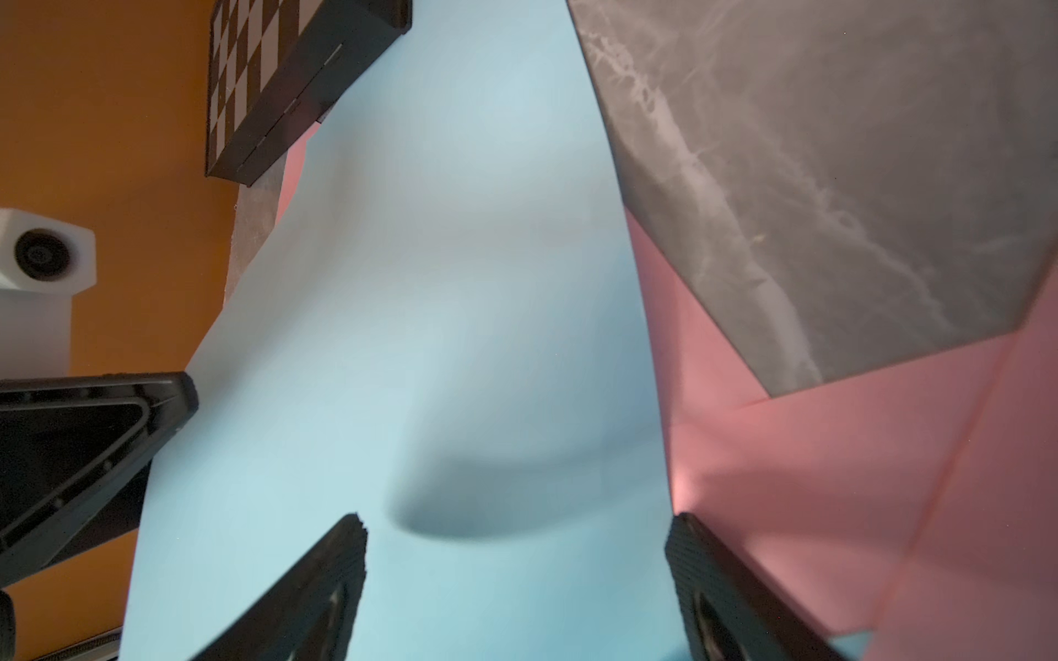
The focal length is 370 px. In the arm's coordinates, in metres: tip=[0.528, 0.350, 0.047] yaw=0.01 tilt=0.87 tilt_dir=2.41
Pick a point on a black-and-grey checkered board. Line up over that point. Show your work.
Black-and-grey checkered board: at (259, 28)
Spot straight below the gripper: (575, 504)
Offset right in the image ≈ -0.230 m
Offset up in the image ≈ 0.251 m
Image right, in the arm's axes = (cos(yaw), sin(yaw)) = (cos(0.01), sin(0.01)) = (1.000, 0.010)
Image up, in the arm's axes = (-sin(yaw), cos(yaw)) = (-0.010, 1.000)
Move = offset right × image right + offset up × image up = -0.230 × (1.000, 0.010) + 0.251 × (-0.010, 1.000) = (-0.233, 0.249) m
New position = tip + move = (0.528, 0.350) + (-0.233, 0.249) = (0.295, 0.599) m
Distance to move = √((-0.233)² + 0.249²) = 0.341 m
Lined up before moving (within 0.02 m)? 0.341 ≥ 0.02, so no
